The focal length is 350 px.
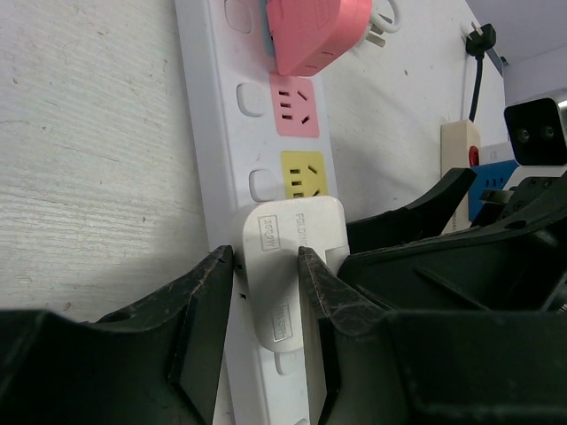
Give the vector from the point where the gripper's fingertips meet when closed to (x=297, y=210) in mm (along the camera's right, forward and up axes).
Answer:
(14, 4, 19)

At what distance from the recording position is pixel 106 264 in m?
0.145

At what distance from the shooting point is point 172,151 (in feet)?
0.559

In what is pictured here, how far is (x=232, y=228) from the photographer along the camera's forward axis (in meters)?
0.148

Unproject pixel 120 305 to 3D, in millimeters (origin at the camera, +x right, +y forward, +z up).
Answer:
(-67, 148, -38)

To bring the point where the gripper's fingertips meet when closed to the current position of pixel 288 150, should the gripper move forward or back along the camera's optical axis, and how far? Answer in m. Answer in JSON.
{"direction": "forward", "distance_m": 0.032}

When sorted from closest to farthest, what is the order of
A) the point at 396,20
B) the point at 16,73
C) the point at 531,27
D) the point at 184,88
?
the point at 16,73 → the point at 184,88 → the point at 396,20 → the point at 531,27

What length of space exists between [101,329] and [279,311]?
0.109 meters

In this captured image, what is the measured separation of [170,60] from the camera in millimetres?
174

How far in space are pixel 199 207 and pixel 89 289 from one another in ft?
0.205

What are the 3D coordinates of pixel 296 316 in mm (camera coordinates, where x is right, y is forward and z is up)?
(8, 150, -43)

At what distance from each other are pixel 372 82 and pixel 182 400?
299mm

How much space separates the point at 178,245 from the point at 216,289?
0.058 metres

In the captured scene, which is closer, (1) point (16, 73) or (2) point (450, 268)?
(1) point (16, 73)

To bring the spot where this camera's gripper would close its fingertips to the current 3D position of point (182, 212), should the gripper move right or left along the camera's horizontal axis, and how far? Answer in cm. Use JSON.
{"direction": "left", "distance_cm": 4.1}

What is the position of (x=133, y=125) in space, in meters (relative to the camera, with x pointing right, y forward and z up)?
(-0.066, 0.158, 0.041)

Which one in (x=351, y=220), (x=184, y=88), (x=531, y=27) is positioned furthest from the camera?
(x=531, y=27)

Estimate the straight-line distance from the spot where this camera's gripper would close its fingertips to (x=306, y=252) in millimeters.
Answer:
23

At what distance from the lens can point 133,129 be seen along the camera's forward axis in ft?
0.518

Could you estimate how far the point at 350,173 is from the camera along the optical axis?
10.71 inches

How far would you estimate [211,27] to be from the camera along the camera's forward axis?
0.518ft

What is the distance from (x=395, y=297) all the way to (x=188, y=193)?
0.110 m

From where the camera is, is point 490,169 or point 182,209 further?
point 490,169

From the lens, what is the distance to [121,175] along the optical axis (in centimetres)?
15.3

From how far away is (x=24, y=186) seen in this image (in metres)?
0.128

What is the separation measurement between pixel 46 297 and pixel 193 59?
123mm

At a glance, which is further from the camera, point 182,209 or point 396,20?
point 396,20
